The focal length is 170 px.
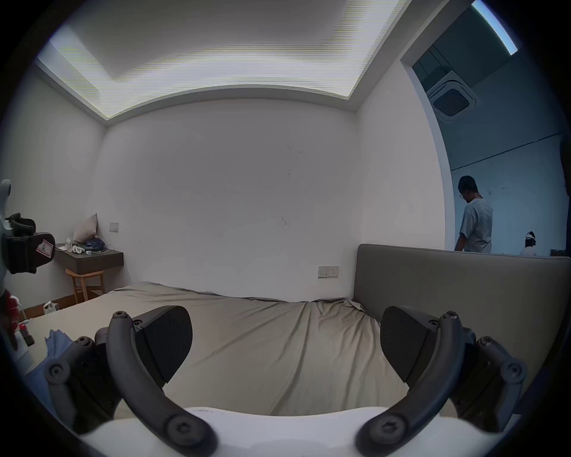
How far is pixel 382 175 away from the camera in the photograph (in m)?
1.105

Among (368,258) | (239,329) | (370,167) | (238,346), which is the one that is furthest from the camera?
(370,167)

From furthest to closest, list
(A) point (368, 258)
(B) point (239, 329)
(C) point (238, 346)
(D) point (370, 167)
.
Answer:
(D) point (370, 167), (A) point (368, 258), (B) point (239, 329), (C) point (238, 346)

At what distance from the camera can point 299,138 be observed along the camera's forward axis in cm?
138.0

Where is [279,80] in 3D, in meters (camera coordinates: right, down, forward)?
(-0.059, -1.397, 1.194)

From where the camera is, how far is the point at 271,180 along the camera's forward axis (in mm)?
1350

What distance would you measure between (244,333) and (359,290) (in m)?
0.950

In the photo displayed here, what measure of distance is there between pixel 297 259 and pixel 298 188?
0.576 metres

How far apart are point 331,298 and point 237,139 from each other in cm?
161.4

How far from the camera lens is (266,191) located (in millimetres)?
1345

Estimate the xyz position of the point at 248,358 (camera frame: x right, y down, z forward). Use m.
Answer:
(-0.160, 0.559, 0.580)

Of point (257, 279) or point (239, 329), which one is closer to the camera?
point (239, 329)

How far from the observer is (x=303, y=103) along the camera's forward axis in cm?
139.4

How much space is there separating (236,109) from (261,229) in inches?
47.41

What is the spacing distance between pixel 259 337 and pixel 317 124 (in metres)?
1.740

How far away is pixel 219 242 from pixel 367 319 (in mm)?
1251

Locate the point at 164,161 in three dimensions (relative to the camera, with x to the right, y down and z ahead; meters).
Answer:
(-1.166, -0.651, 1.271)

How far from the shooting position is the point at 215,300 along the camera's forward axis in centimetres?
115.3

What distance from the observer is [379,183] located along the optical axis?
1.153m

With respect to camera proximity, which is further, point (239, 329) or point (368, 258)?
point (368, 258)

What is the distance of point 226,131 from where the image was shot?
52.29 inches

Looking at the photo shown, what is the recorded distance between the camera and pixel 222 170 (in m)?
1.319

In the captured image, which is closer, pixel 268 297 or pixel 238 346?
pixel 238 346
